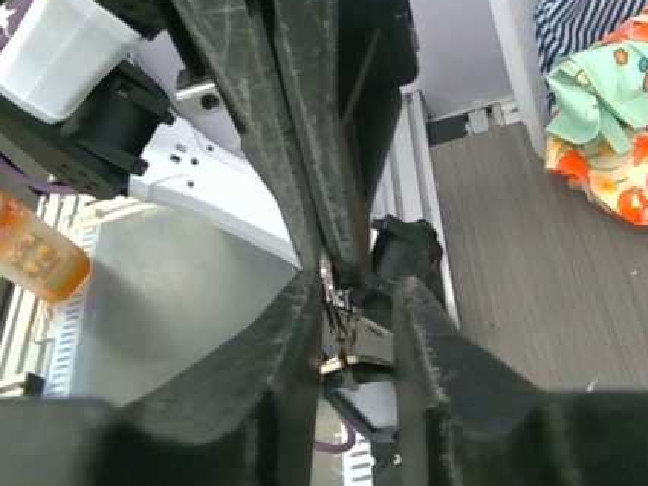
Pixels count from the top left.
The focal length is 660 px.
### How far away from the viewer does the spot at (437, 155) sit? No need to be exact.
0.76 meters, roughly.

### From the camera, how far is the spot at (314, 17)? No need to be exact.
About 0.15 meters from the camera.

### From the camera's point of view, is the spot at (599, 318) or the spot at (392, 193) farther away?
It would be the spot at (392, 193).

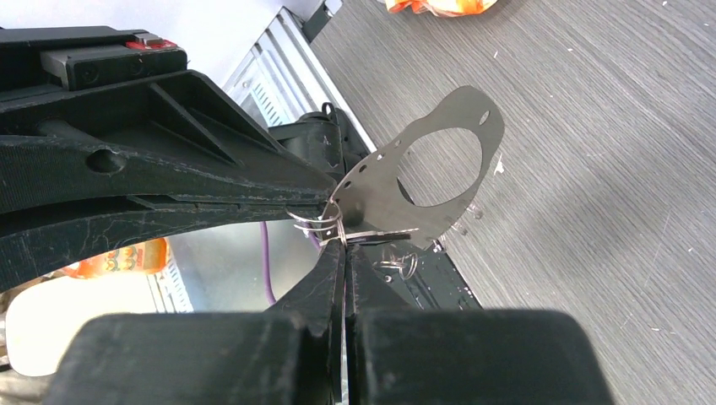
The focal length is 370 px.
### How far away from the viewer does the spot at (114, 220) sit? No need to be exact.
0.12 meters, roughly.

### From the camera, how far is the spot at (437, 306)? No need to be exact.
About 0.41 meters from the camera.

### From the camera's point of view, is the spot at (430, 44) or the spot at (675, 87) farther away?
It would be the spot at (430, 44).

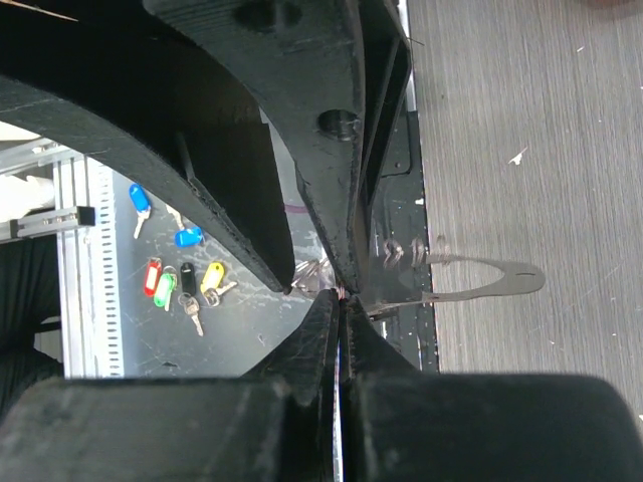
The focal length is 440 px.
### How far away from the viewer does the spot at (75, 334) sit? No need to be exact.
0.70 meters, roughly.

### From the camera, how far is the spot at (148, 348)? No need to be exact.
About 0.64 meters from the camera.

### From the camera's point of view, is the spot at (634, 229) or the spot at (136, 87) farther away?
It would be the spot at (634, 229).

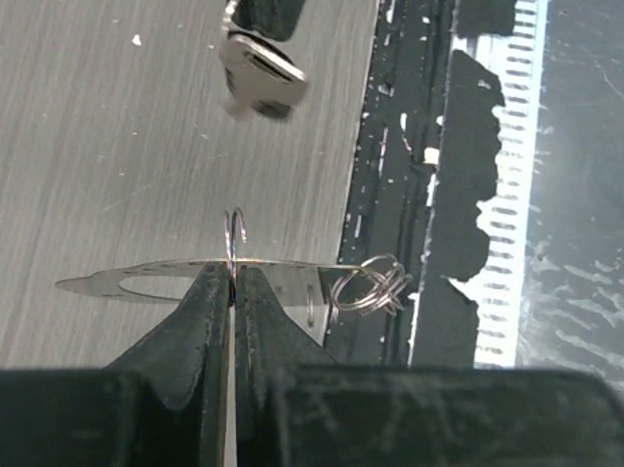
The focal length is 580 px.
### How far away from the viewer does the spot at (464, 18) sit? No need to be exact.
0.47 meters, roughly.

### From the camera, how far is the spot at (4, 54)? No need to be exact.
About 0.46 meters from the camera.

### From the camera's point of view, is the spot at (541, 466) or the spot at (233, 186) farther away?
It would be the spot at (233, 186).

